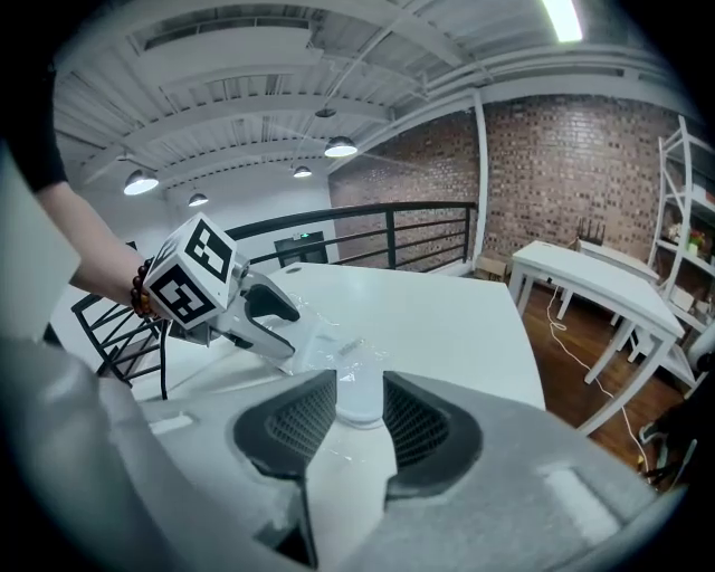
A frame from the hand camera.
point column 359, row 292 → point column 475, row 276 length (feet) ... 7.4
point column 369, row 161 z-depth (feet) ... 11.3
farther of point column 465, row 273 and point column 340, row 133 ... point column 340, row 133
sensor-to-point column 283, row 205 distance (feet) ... 16.5
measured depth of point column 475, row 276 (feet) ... 6.7
